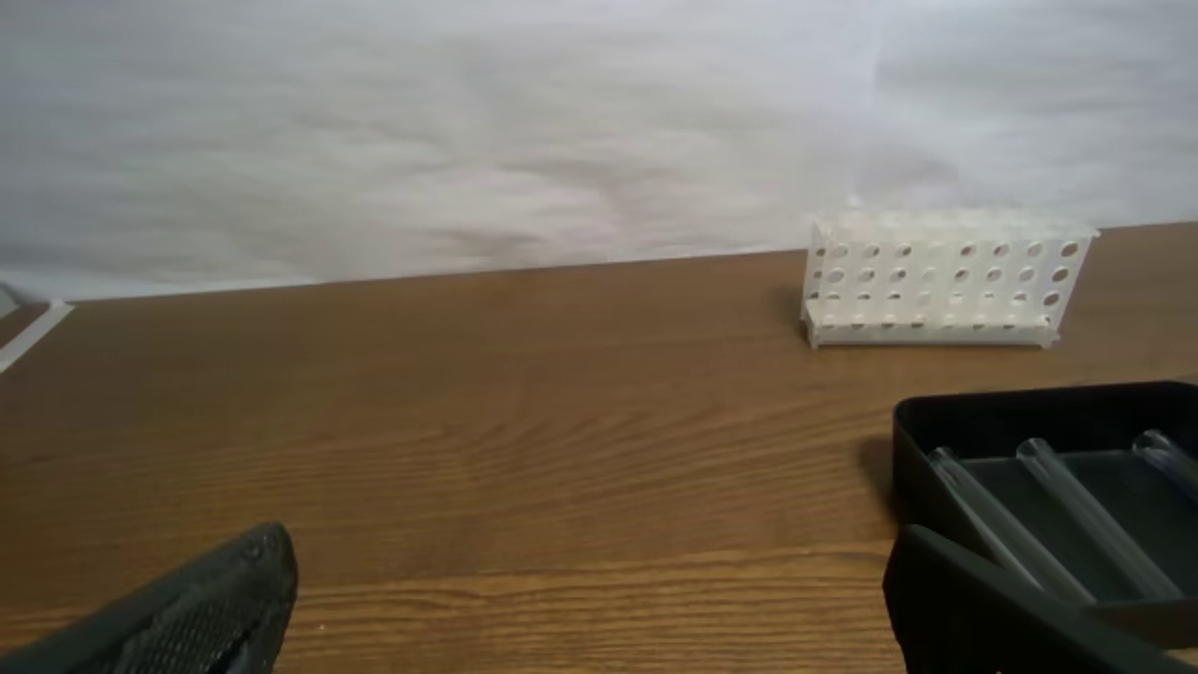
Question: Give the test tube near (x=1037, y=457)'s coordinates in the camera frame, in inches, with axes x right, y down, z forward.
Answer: (10.1, 2.7, 13.4)

